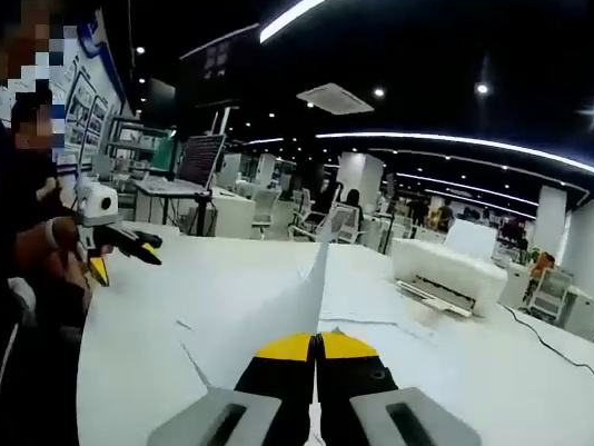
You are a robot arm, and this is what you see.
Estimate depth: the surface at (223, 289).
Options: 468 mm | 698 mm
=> 468 mm
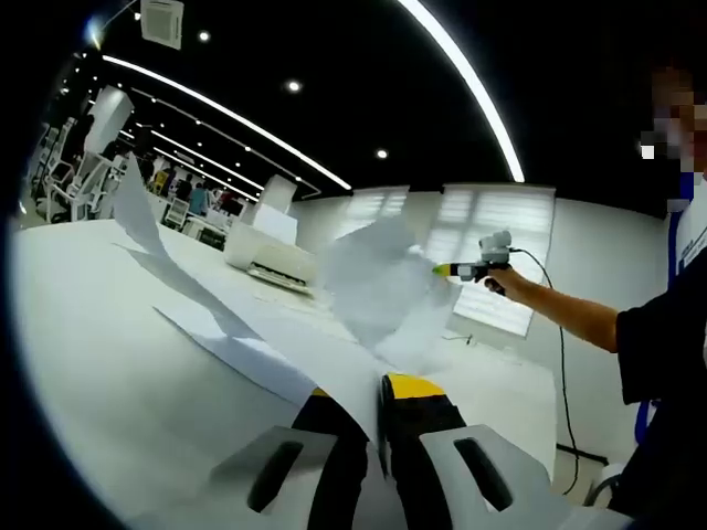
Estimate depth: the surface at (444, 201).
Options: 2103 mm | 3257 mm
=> 3257 mm
